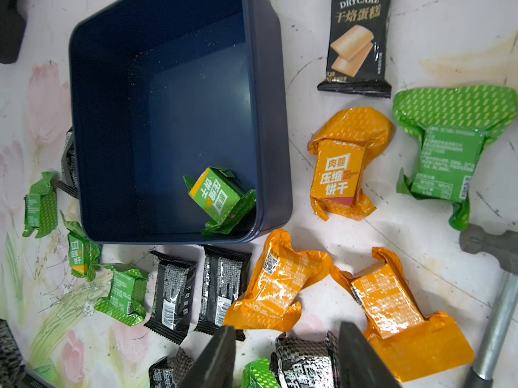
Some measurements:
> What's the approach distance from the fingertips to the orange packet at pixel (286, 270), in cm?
7.9 cm.
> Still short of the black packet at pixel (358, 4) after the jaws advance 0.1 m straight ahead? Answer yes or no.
Yes.
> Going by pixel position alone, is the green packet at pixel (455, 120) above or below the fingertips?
Above.
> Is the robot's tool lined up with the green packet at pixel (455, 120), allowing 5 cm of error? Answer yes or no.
No.
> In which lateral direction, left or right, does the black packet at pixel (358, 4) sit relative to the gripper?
Right.
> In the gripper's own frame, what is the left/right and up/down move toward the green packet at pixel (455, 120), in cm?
11.1 cm to the right, 6.1 cm up.
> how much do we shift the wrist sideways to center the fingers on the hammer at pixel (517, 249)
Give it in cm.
13.6 cm to the right.
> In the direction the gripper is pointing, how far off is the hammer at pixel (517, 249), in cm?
5.4 cm.
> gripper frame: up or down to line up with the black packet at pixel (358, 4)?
Up.
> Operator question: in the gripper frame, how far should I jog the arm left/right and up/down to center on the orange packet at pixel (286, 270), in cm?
0.1 cm to the right, 3.8 cm down.
